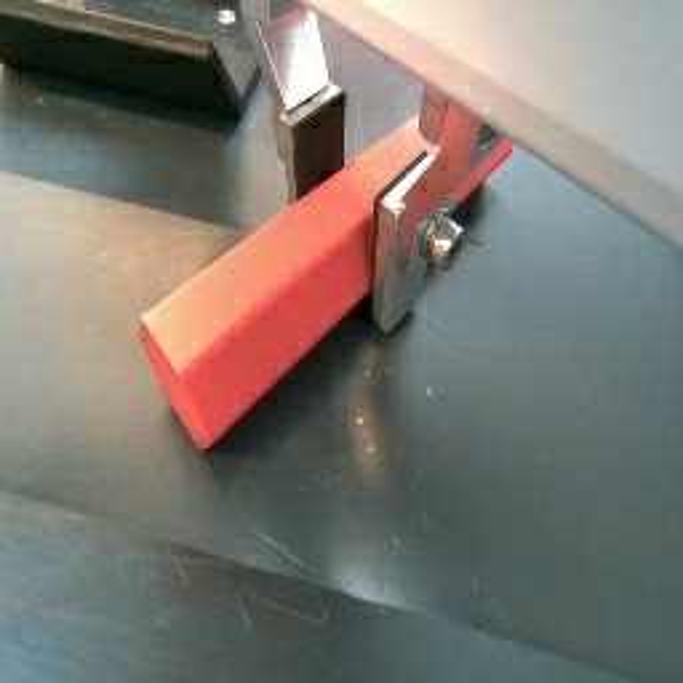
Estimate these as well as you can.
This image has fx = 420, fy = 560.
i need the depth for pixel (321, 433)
The camera is 12.3 cm from pixel (321, 433).
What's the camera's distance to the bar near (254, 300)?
About 11.6 cm.
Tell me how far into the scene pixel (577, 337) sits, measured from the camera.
Maybe 14.8 cm.
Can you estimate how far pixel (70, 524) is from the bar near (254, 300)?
Roughly 5.9 cm in a straight line.
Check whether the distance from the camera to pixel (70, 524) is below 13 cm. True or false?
True.
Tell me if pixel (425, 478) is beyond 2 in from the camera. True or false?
True.
